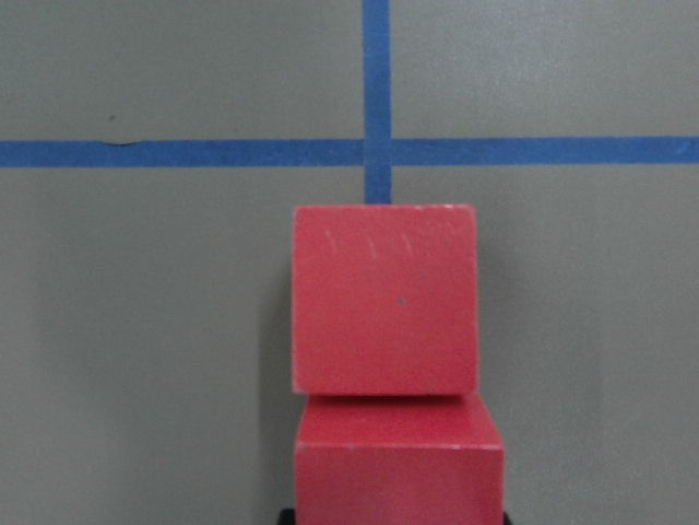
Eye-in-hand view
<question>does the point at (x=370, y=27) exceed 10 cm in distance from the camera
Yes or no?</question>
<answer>Yes</answer>
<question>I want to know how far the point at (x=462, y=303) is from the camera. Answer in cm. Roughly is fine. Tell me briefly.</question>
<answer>About 14 cm from the camera.</answer>
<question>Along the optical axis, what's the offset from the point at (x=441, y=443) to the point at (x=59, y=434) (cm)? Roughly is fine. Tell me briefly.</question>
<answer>7 cm, approximately.</answer>
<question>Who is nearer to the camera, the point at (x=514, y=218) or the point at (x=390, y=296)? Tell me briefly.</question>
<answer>The point at (x=390, y=296) is nearer.</answer>
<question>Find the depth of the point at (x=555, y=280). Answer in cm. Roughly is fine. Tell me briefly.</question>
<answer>Around 18 cm.</answer>
